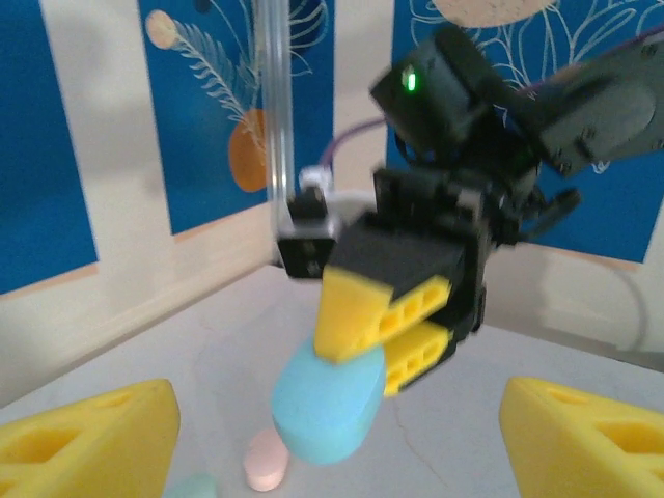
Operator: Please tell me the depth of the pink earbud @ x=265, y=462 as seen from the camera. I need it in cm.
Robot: Estimated at 38.8 centimeters.
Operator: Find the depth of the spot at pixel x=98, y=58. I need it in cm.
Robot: It's 52.3 centimeters away.
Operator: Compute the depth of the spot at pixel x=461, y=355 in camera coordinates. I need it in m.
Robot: The camera is 0.585 meters from the spot at pixel x=461, y=355.
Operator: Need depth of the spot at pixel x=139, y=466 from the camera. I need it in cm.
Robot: Roughly 7.8 centimeters from the viewpoint.
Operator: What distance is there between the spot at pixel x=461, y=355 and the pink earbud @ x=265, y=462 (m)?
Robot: They're about 0.322 meters apart.
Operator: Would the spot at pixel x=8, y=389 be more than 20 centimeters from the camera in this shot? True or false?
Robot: true
